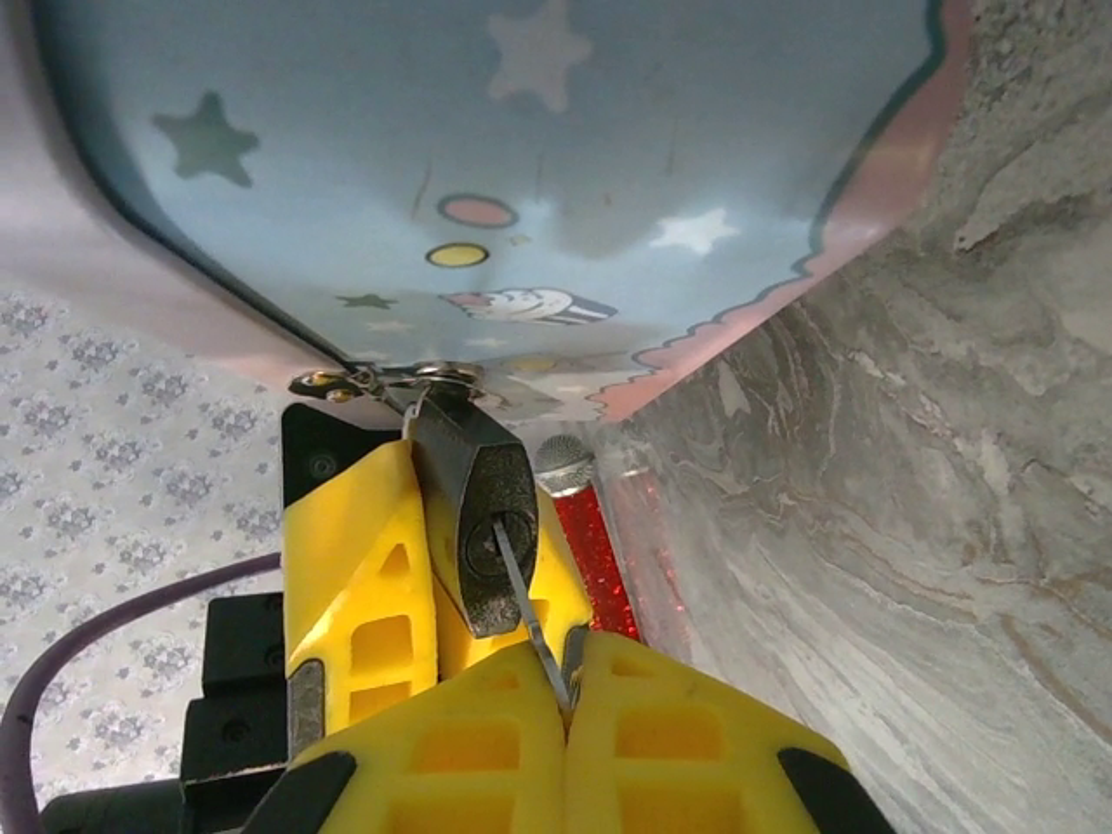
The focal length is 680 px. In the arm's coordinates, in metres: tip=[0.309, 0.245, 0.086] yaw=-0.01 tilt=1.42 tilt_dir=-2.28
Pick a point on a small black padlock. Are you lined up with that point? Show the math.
Small black padlock: at (475, 506)
Spot straight below the gripper: (1035, 549)
Offset right in the picture ≈ -0.027 m
Offset up in the picture ≈ -0.004 m
Picture right, in the arm's axes = (cos(yaw), sin(yaw)) = (cos(-0.01), sin(-0.01)) = (1.000, -0.010)
Picture up, in the arm's axes = (-sin(yaw), cos(yaw)) = (0.010, 1.000)
Move = offset right · picture right + offset up · picture up = -0.027 · (1.000, -0.010) + (-0.004) · (0.010, 1.000) = (-0.027, -0.004) m
New position = tip + move = (0.309, 0.245) + (-0.027, -0.004) = (0.282, 0.241) m
Distance to move = √((-0.027)² + (-0.004)²) = 0.027 m
Lined up (within 0.02 m)? 0.027 ≥ 0.02, so no
